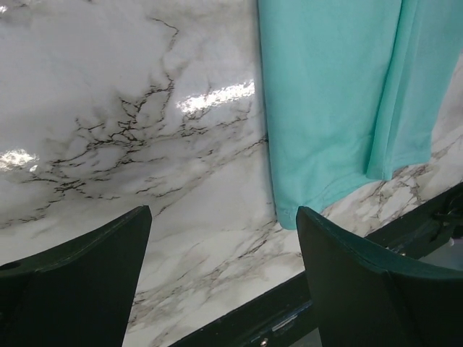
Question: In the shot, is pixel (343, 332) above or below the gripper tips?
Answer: below

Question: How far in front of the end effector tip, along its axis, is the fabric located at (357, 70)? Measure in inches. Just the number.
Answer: 4.4

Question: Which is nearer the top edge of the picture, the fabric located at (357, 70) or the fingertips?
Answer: the fabric located at (357, 70)

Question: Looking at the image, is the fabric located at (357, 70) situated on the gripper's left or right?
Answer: right

